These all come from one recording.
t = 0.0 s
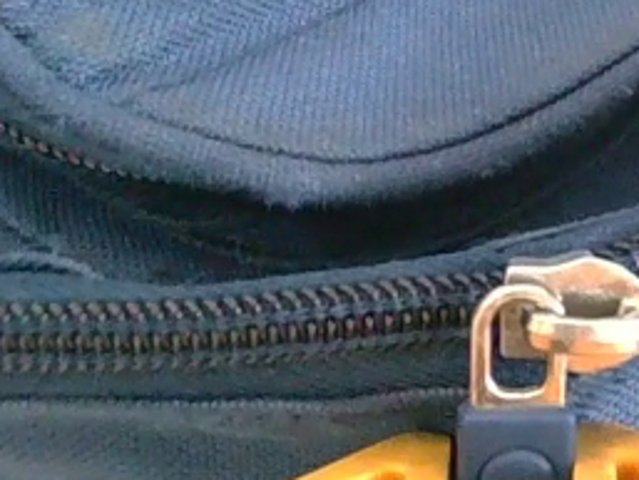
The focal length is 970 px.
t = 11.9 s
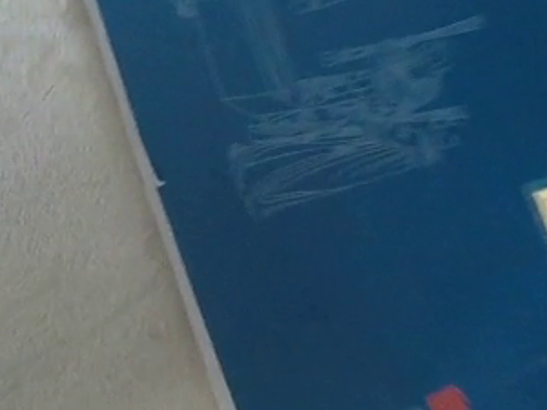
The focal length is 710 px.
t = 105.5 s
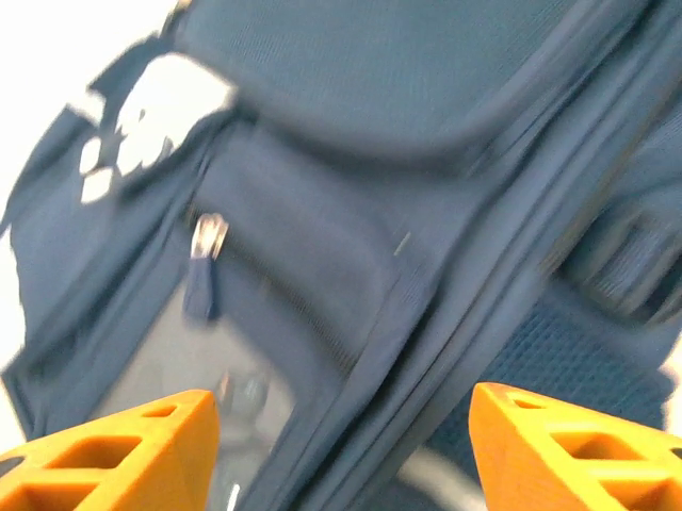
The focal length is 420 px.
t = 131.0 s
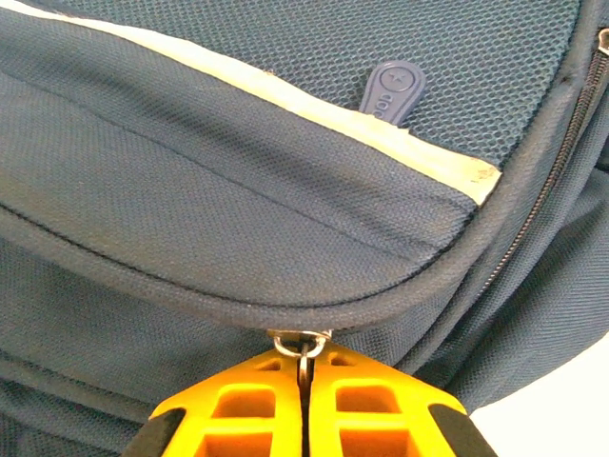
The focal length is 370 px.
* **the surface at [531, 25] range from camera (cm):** 9.8
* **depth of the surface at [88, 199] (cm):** 8.5
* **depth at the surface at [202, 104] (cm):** 9.1
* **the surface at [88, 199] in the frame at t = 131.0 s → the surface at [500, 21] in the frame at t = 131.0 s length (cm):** 11.5
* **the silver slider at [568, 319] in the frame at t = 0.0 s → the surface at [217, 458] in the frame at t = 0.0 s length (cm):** 4.3
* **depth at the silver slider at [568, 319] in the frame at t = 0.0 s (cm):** 7.8
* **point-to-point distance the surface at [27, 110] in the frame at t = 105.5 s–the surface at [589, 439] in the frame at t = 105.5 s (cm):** 49.5
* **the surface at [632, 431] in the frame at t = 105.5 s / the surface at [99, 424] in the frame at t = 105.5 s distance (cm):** 9.1
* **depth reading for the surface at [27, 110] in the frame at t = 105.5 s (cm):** 39.1
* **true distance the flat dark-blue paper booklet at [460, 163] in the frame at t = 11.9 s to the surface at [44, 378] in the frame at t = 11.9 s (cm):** 8.9
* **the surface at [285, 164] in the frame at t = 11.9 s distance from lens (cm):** 13.5
